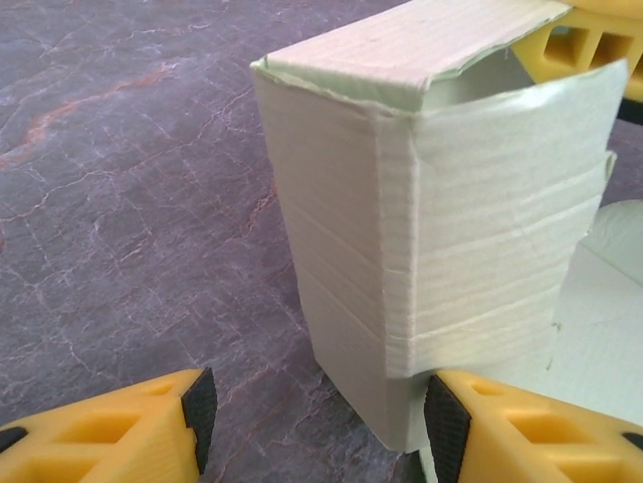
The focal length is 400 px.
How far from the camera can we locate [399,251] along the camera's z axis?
0.07 metres

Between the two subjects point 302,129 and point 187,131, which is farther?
point 187,131

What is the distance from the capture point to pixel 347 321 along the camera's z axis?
0.10 metres

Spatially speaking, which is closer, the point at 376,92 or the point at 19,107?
the point at 376,92

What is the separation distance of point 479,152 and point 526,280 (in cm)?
3.8

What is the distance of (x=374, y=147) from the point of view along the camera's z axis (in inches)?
2.44

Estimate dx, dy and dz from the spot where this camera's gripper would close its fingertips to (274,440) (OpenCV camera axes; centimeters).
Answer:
(-1.4, 2.8, 3.1)

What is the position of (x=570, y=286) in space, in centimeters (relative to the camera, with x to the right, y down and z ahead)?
(11.4, 2.0, 17.6)

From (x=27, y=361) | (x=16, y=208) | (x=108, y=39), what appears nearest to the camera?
(x=27, y=361)

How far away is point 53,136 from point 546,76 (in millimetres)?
199

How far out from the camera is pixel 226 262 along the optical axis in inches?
6.21

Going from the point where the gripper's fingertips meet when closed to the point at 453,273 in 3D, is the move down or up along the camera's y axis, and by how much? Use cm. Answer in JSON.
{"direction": "up", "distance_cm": 2.9}

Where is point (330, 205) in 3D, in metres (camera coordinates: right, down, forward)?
(0.003, -0.008, 0.081)

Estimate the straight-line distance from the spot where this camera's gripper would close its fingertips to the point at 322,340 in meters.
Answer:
0.03

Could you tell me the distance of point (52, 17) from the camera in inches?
9.00

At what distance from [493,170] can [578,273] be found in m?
0.15

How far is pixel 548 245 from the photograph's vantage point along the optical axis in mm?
82

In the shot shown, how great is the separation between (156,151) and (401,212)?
0.15 metres

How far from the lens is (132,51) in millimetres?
225

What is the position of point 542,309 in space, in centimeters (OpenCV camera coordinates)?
(5.4, 1.6, 9.4)

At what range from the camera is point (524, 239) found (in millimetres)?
78

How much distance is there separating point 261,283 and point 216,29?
0.619 ft

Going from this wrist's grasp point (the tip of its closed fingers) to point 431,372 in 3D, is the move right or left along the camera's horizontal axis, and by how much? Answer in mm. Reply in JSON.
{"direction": "right", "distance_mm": 26}

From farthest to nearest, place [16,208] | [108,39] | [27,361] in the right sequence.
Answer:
[108,39]
[16,208]
[27,361]

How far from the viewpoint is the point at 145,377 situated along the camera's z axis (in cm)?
12.7

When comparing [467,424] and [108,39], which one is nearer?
[467,424]

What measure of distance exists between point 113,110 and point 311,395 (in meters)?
0.17
